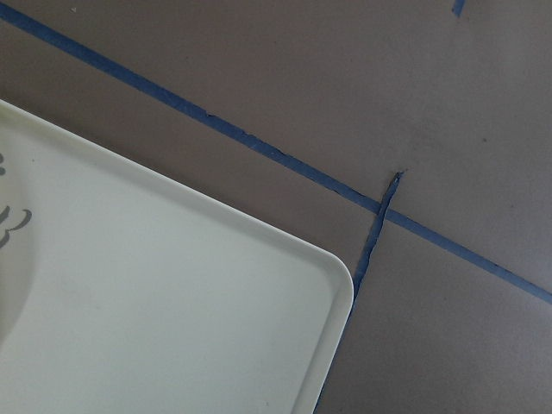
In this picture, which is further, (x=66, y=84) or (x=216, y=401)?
(x=216, y=401)

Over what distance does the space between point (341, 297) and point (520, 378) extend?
0.221 metres

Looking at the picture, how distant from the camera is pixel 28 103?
0.258 m

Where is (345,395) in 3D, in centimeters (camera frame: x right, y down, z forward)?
(5.6, 15.2, 32.6)

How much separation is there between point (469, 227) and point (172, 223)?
0.888ft

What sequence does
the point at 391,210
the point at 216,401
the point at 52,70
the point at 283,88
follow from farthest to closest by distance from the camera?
1. the point at 391,210
2. the point at 283,88
3. the point at 216,401
4. the point at 52,70

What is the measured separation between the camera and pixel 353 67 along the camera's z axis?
34.0cm

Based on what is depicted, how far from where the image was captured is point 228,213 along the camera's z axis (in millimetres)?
294

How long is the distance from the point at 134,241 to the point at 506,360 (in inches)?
14.21

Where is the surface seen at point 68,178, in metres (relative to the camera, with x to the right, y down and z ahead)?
(-0.136, -0.020, 0.262)

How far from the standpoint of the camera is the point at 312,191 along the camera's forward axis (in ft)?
1.060

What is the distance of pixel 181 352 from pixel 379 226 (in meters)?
0.188

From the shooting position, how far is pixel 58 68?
26.4 centimetres

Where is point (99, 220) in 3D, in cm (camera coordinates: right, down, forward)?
(-11.8, 0.7, 26.8)

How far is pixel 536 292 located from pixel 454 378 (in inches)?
5.00

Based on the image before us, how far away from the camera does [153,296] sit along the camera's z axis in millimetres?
278

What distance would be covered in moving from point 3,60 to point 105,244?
133mm

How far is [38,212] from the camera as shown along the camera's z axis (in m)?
0.256

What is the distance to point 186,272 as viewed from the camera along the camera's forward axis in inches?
11.26

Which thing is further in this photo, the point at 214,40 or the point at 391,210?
the point at 391,210

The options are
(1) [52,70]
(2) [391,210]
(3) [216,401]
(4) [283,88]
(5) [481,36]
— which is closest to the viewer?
(1) [52,70]

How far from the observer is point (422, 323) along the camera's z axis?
35.5 centimetres

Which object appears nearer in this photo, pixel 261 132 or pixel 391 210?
pixel 261 132
